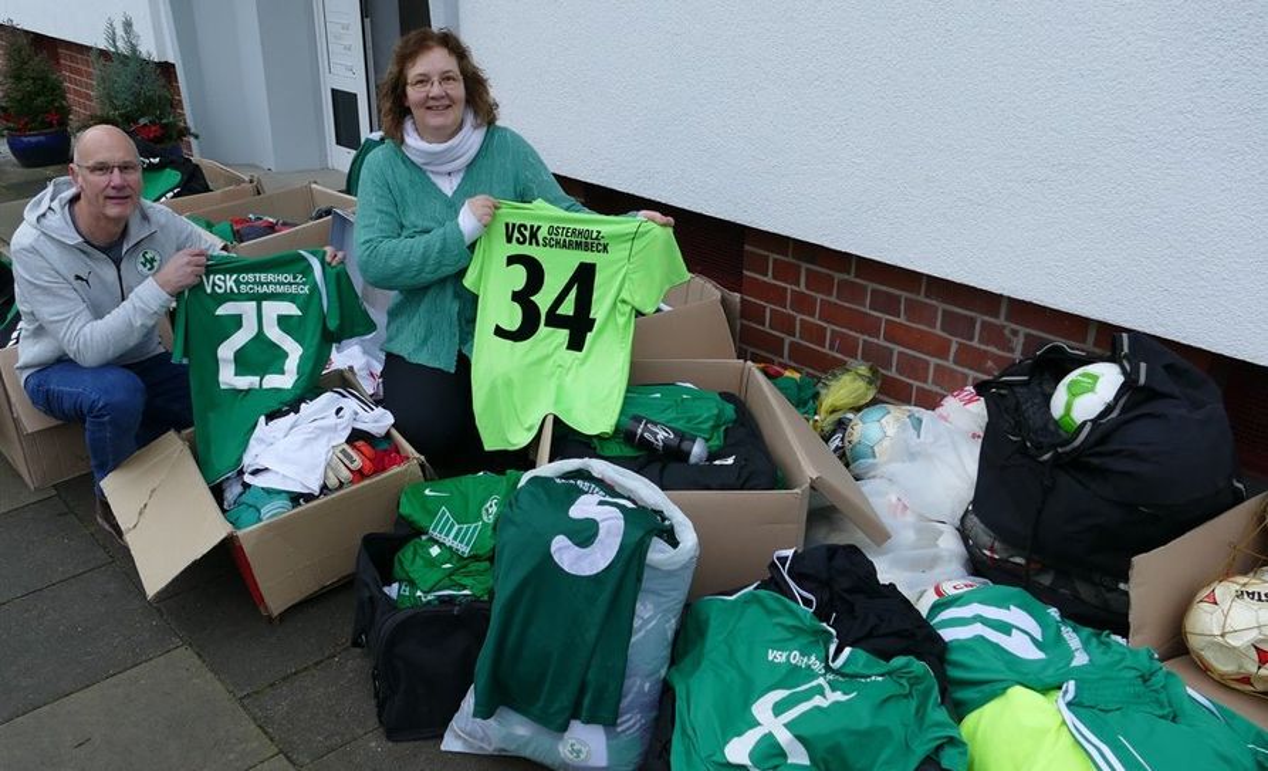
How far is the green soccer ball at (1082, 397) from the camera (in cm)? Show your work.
Endpoints: (1051, 416), (1122, 369)
Real span: about 23.3 cm
Span in pixels = sqrt((1122 - 1051)^2 + (416 - 369)^2) = 85 px
Focal length: about 970 px
Distance = focal length * real span / span in pixels = 970 * 23.3 / 85 = 265.9 cm
